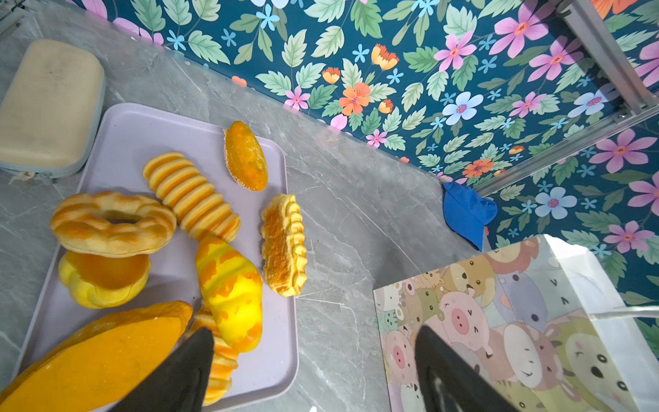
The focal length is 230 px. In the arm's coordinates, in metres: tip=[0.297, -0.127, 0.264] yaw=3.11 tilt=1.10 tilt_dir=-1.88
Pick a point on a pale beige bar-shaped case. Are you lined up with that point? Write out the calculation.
Pale beige bar-shaped case: at (51, 106)
Where the gripper would land if lowered straight down: (215, 358)
Gap right in the image: about -0.237 m
Gap up in the image: about 0.233 m
Image right, in the arm's axes = (cos(yaw), sin(yaw)) = (cos(3.11), sin(3.11)) = (-1.000, 0.032)
Image up, in the arm's axes = (-sin(yaw), cos(yaw)) = (-0.032, -1.000)
Move = gap right * image right + gap up * image up = -0.237 * (-1.000, 0.032) + 0.233 * (-0.032, -1.000) = (0.230, -0.241) m
New position = tip + move = (0.297, -0.127) + (0.230, -0.241) = (0.527, -0.368) m
Distance to move = sqrt(0.230^2 + (-0.241)^2) = 0.333 m
Lined up (within 0.02 m)? 0.333 >= 0.02, so no
